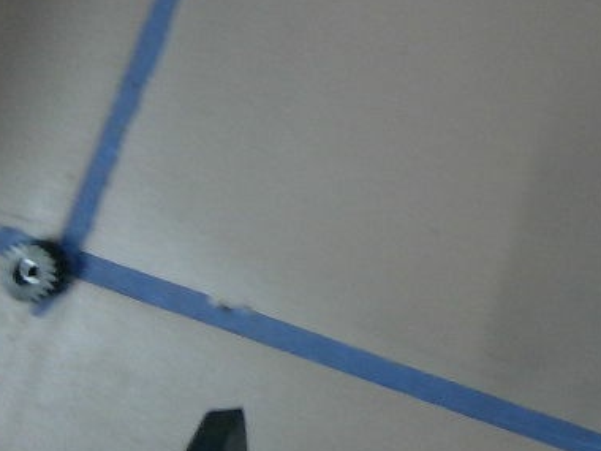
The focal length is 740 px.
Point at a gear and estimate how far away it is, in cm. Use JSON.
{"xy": [34, 274], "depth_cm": 26.7}
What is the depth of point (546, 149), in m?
0.267
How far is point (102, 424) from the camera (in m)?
0.269
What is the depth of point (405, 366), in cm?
26.7
